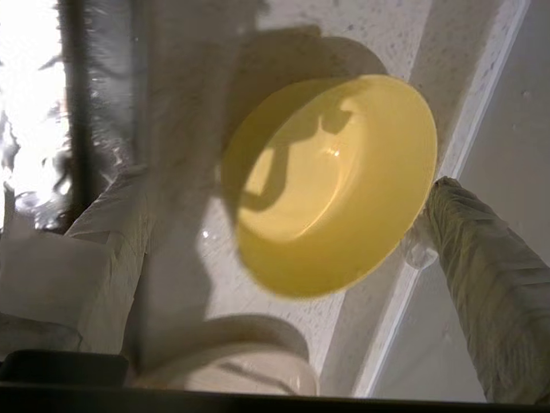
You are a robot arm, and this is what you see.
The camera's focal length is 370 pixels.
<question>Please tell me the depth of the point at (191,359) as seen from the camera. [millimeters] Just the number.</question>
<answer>235</answer>
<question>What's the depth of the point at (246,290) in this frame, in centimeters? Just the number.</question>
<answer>25.2</answer>
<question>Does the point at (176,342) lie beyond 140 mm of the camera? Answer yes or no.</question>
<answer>Yes</answer>
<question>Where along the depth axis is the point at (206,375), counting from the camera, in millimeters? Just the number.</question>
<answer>235</answer>
